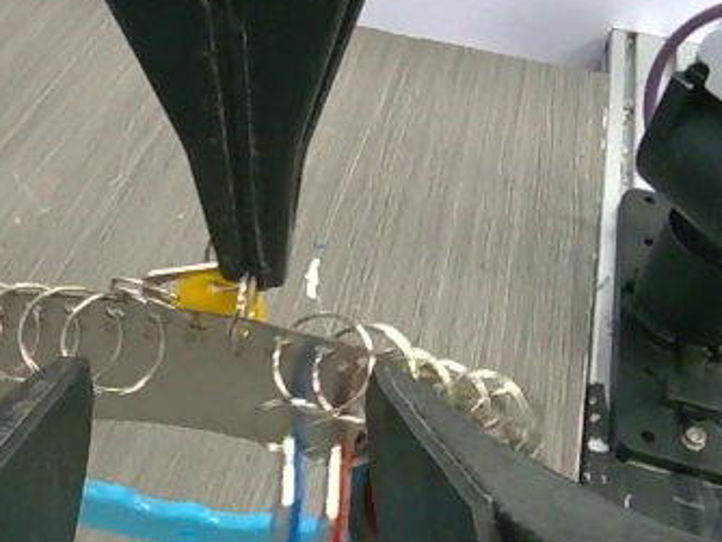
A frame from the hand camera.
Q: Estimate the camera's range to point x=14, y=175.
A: 51.1 cm
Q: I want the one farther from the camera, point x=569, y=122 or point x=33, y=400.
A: point x=569, y=122
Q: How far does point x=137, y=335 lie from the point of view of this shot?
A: 18.1 cm
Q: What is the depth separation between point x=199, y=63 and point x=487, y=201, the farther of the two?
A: 41.3 cm
